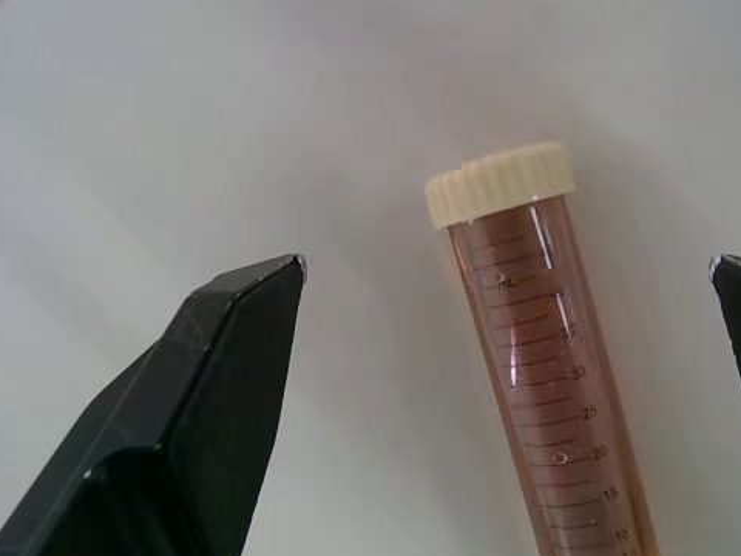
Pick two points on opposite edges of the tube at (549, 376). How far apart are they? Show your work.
Physical span ≈ 2.8 cm
Endpoints: (494, 389), (610, 363)
Span in pixels = √((610 - 494)² + (389 - 363)²) = 119 px
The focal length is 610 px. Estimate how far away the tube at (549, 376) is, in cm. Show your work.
Distance from the camera = focal length · physical span / span in pixels = 610 · 2.8 / 119 = 14.4 cm
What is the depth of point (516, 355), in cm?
13.7
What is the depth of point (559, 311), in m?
0.13
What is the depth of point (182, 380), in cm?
6.4
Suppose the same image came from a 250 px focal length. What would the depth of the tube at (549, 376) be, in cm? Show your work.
Distance from the camera = focal length · physical span / span in pixels = 250 · 2.8 / 119 = 5.9 cm
